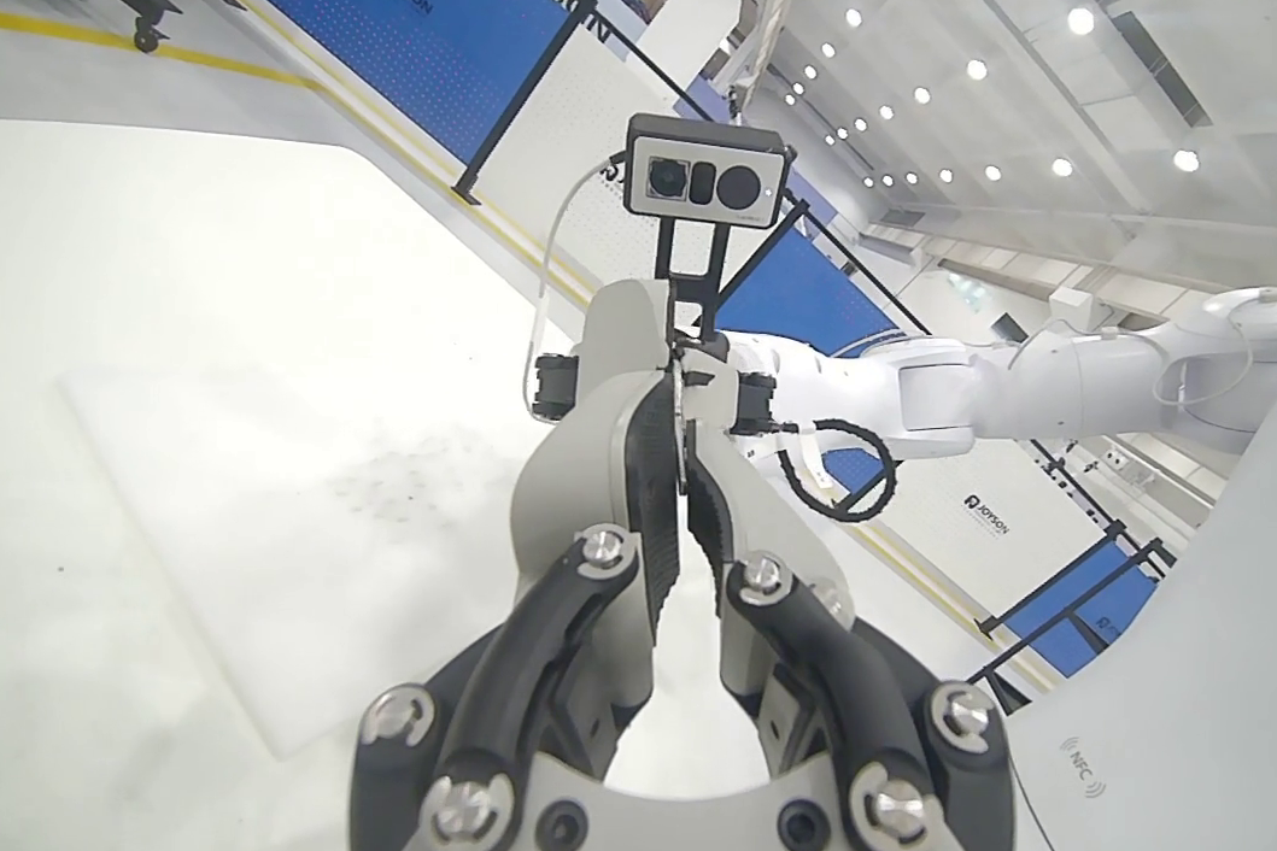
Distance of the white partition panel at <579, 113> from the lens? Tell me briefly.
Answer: Its depth is about 117.1 inches.
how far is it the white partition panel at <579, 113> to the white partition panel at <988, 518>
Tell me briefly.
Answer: Somewhere around 134.2 inches.
